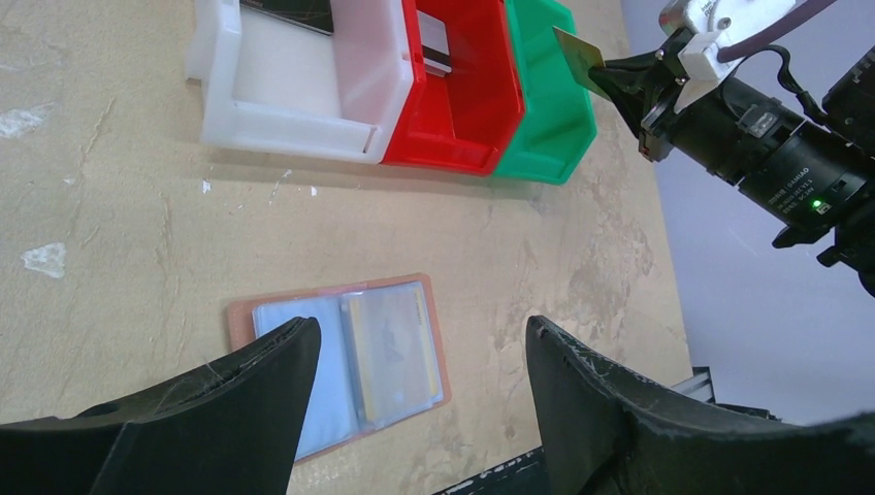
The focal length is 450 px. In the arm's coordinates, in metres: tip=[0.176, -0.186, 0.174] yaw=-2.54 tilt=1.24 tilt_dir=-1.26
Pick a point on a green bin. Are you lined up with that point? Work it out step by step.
Green bin: pixel (554, 136)
Where the gripper would land if lowered vertically: (253, 354)
Error right in the picture: about 0.270 m
Error up in the picture: about 0.239 m
Picture right, in the arm's axes = (cos(yaw), sin(yaw)) = (cos(-2.54), sin(-2.54)) = (-0.824, -0.566)
Picture up, in the arm's axes = (-sin(yaw), cos(yaw)) = (0.566, -0.824)
Move = error right * picture right + error up * picture up = 0.270 * (-0.824, -0.566) + 0.239 * (0.566, -0.824) = (-0.087, -0.350) m
Target = tip + move = (0.176, -0.186) + (-0.087, -0.350) = (0.089, -0.536) m
Distance to move = sqrt((-0.087)^2 + (-0.350)^2) = 0.361 m
Lined up (within 0.02 m)? 0.361 >= 0.02, so no
